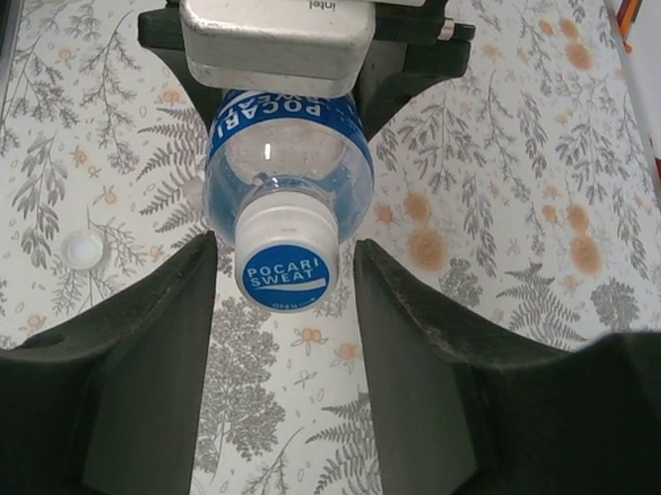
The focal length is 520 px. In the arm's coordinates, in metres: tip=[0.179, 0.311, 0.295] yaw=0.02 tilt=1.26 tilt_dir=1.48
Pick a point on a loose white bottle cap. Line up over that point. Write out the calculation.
Loose white bottle cap: at (82, 252)
Spot straight below the gripper: (284, 250)
Offset right in the image ≈ -0.074 m
Offset up in the image ≈ 0.057 m
Image right, in the arm's axes = (cos(yaw), sin(yaw)) = (cos(0.02), sin(0.02)) = (1.000, 0.020)
Image up, in the arm's axes = (-sin(yaw), cos(yaw)) = (-0.020, 1.000)
Move = offset right × image right + offset up × image up = -0.074 × (1.000, 0.020) + 0.057 × (-0.020, 1.000) = (-0.075, 0.056) m
New position = tip + move = (0.179, 0.311) + (-0.075, 0.056) = (0.104, 0.367) m
Length of the move = √((-0.075)² + 0.056²) = 0.094 m
Lined up to begin with (within 0.02 m)? 0.094 ≥ 0.02, so no
